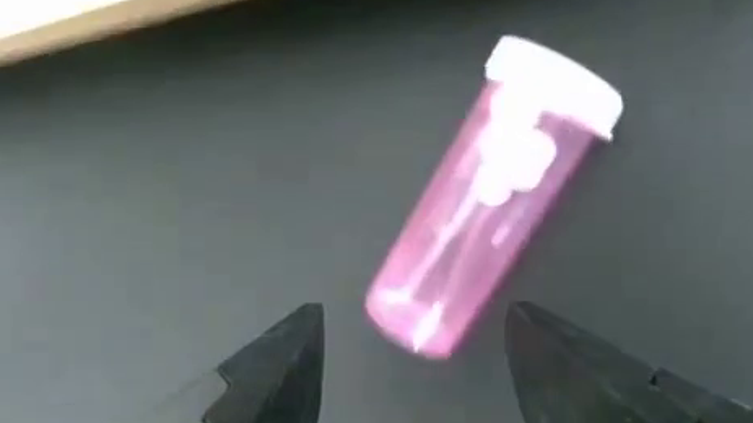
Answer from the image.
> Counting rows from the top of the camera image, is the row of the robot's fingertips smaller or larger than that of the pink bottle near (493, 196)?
larger
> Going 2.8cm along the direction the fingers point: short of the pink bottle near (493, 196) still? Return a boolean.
false
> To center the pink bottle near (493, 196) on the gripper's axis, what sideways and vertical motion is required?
1.7cm right / 2.3cm up
